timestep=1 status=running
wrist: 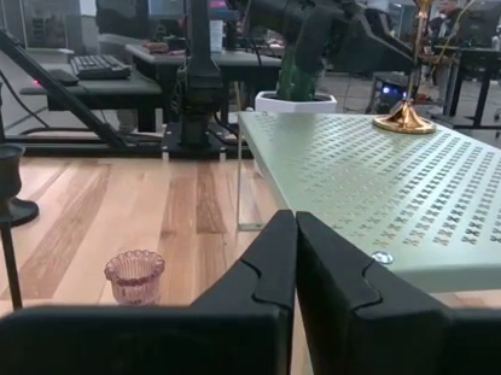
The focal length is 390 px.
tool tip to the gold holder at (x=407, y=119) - 14.0 inches.
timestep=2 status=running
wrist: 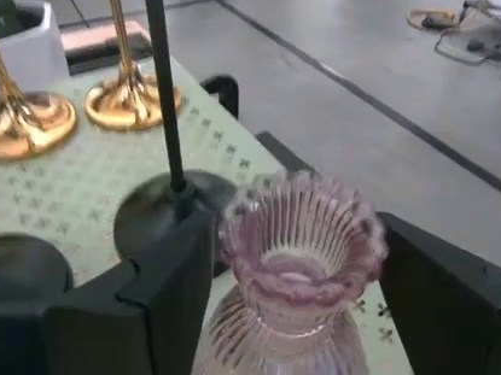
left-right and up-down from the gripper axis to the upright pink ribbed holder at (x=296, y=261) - Left 0.0 inches / down 0.1 inches.
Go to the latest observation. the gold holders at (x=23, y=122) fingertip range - 8.0 inches.
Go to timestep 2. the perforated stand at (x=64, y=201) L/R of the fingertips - Left.
